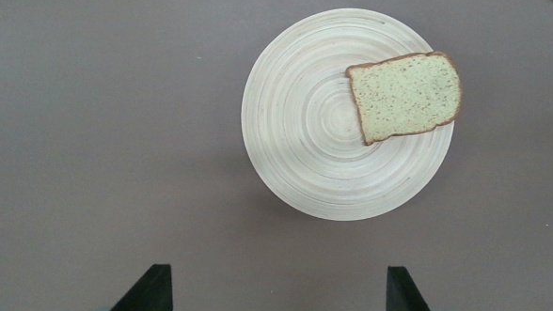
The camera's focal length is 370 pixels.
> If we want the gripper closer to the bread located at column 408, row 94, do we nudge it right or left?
right
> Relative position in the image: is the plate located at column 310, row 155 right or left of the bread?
left
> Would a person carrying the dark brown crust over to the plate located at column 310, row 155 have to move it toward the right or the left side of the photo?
left
